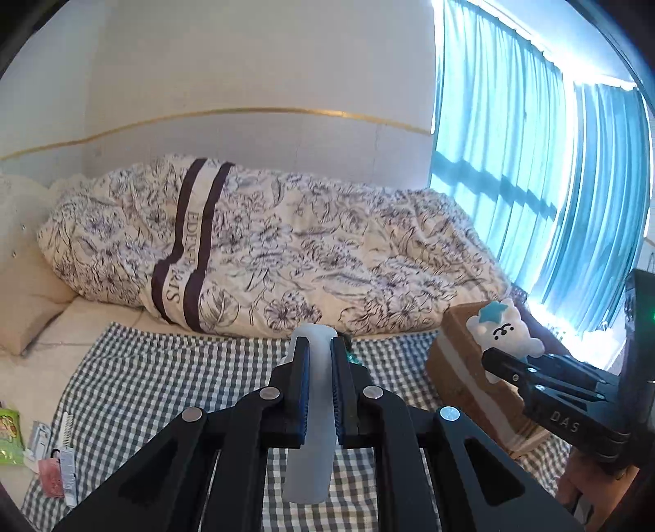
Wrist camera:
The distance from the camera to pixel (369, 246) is 27.9 in.
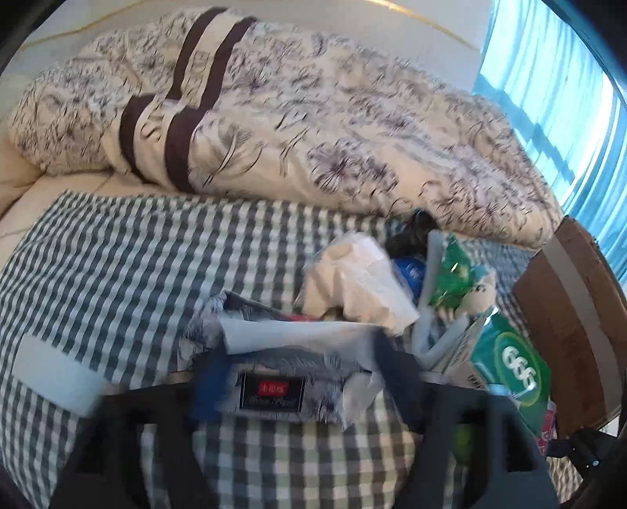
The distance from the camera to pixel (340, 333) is 4.2 in.
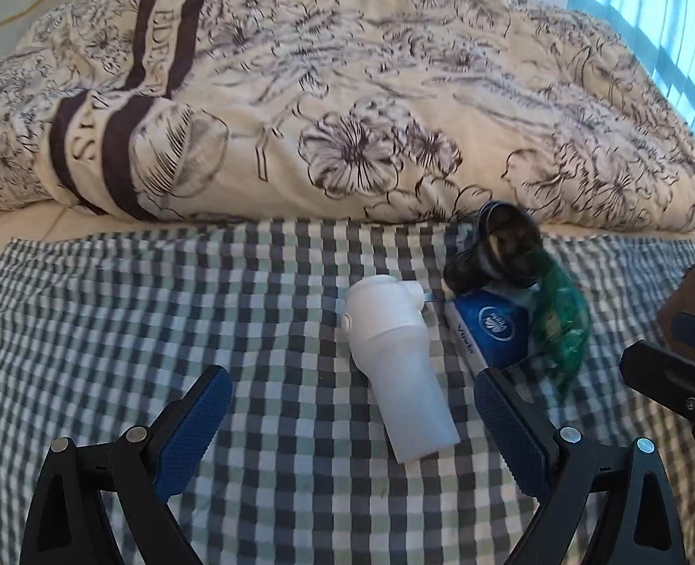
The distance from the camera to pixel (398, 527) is 4.6 in.
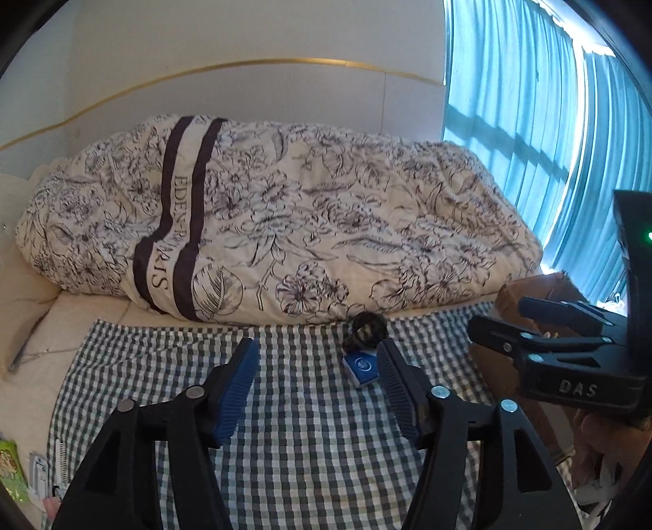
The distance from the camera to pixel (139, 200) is 20.4 in.
